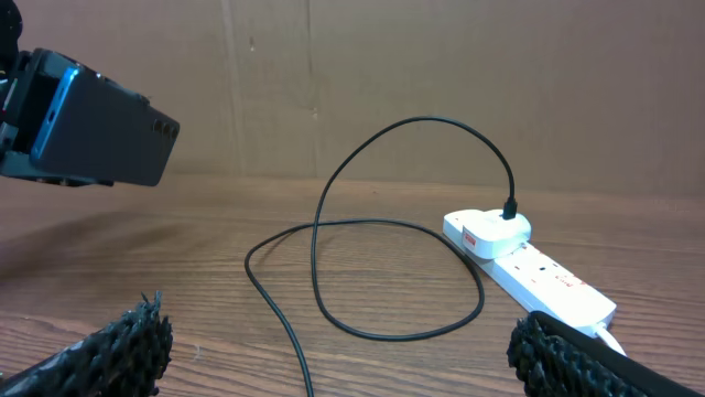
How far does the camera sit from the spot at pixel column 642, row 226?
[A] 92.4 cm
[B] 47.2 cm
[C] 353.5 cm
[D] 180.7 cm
B
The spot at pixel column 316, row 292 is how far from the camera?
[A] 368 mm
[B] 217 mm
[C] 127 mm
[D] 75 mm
A
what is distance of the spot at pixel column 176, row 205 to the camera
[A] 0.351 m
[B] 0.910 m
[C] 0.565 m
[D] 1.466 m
C
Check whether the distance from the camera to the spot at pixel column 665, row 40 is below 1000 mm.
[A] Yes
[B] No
A
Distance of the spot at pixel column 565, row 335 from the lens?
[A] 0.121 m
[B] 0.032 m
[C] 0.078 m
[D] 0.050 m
C
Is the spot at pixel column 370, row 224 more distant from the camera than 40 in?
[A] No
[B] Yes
A
